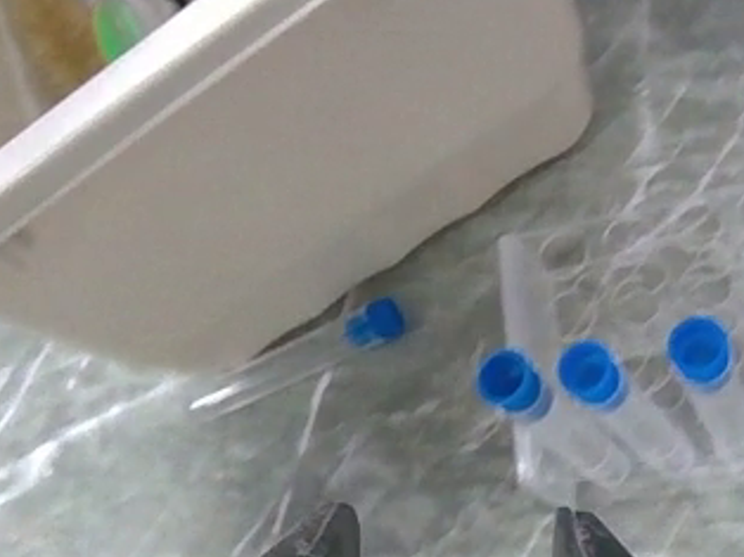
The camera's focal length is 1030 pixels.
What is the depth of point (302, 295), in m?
0.340
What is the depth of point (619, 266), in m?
0.322
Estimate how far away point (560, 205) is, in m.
0.337
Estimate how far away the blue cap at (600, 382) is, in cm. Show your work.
True span ≈ 1.7 cm
Edges: (566, 348), (619, 402)
Span in pixels = √((619 - 566)² + (402 - 348)²) = 76 px
Distance = focal length × true span / span in pixels = 1030 × 1.7 / 76 = 23.0 cm
